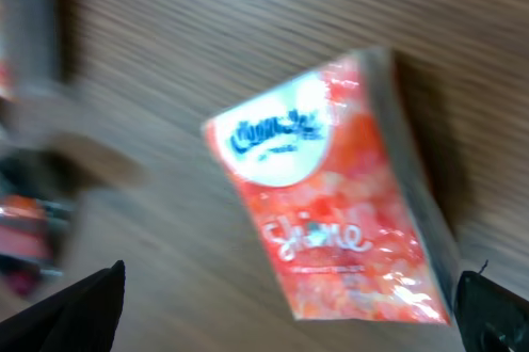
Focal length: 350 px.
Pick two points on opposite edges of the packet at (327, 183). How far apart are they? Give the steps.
Physical size ≈ 6.8 cm
Edge pixels: (293, 79), (372, 319)
Size in pixels = √((372 − 293)² + (319 − 79)²) = 253 px
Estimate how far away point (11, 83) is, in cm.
14.1
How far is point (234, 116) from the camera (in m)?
0.10
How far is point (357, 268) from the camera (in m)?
0.09
